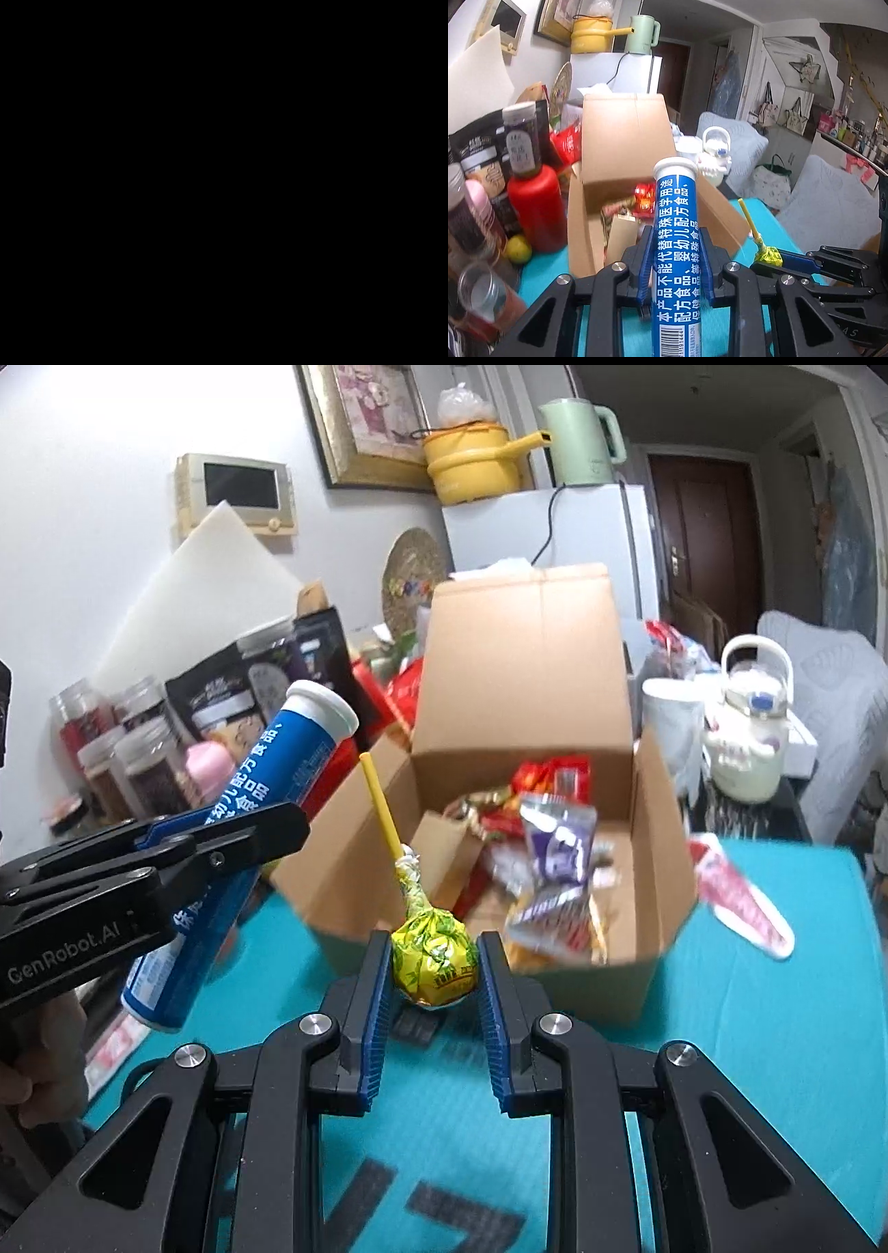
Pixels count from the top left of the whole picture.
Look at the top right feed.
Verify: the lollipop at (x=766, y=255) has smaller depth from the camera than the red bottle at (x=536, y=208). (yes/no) yes
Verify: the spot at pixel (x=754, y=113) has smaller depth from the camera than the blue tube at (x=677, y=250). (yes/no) no
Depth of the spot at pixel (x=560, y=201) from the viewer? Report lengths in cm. about 28.9 centimetres
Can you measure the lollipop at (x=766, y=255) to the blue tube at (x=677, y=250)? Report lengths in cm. about 8.5 centimetres
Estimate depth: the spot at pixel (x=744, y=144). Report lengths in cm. about 69.6 centimetres
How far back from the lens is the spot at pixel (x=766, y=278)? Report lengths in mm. about 69 millimetres
